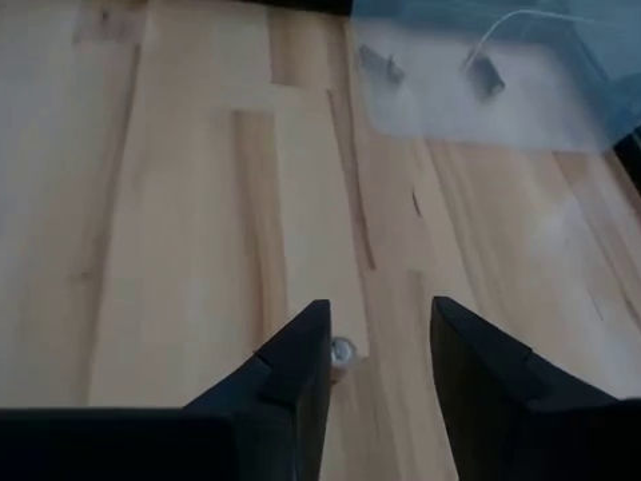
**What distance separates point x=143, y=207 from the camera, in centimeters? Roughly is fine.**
25 cm

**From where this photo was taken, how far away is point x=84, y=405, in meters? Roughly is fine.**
0.19 m

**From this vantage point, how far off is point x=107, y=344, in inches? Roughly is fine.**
8 in

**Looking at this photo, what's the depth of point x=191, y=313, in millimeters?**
221 mm

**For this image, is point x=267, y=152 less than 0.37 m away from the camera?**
yes

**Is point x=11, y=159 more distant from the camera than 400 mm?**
no

